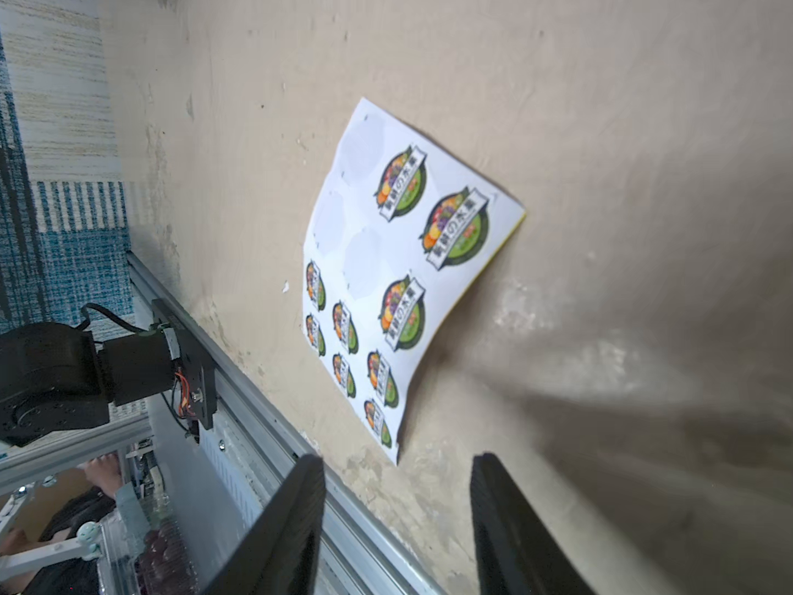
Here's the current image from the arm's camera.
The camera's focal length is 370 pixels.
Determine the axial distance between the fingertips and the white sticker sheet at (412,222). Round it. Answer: 5 centimeters
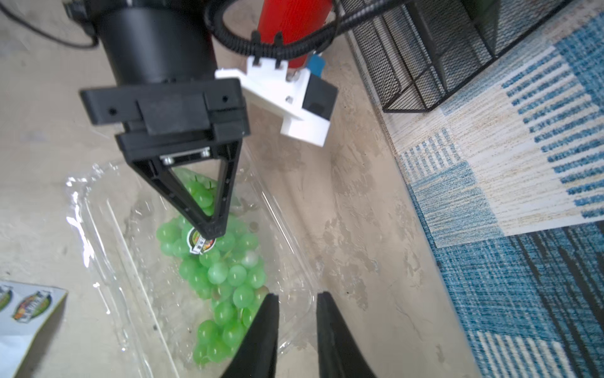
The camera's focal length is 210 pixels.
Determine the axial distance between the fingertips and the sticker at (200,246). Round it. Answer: 10 centimeters
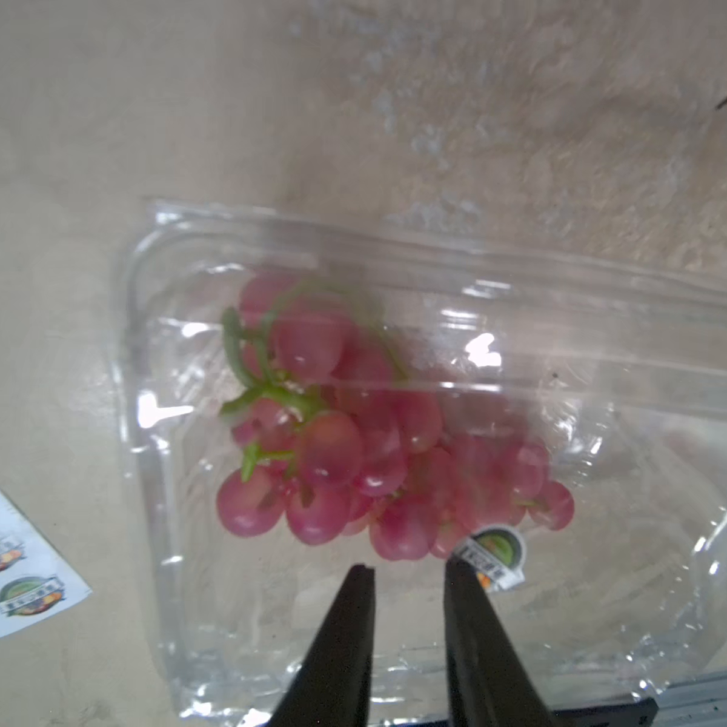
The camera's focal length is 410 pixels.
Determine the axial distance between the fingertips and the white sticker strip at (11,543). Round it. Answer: 5 centimeters
